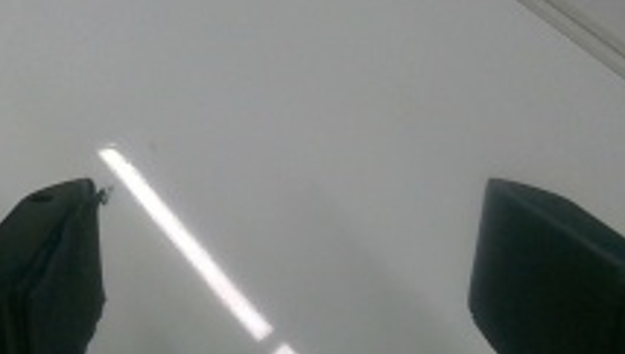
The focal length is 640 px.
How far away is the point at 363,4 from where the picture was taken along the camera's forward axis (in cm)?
25.2

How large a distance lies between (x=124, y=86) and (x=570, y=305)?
5.98 inches

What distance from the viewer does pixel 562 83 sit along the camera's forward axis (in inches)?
10.07

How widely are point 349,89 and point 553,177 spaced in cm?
7.5

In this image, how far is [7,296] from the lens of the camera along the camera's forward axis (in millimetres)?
65

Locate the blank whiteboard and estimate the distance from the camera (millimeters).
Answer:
[205,42], 217 millimeters

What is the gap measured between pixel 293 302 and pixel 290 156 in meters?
0.05

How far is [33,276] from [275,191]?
0.392ft

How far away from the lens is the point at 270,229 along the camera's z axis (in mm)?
180

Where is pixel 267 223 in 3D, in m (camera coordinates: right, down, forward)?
(-0.013, 0.013, 0.181)

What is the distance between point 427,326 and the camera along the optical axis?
0.18m

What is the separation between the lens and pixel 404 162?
8.24 inches

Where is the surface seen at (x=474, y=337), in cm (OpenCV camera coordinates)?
(4.4, 4.4, 17.8)

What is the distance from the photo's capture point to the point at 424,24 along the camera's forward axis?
255 millimetres

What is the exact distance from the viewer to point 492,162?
22.1 cm

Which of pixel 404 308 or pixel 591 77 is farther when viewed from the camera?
pixel 591 77

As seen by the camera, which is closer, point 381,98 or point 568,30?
point 381,98
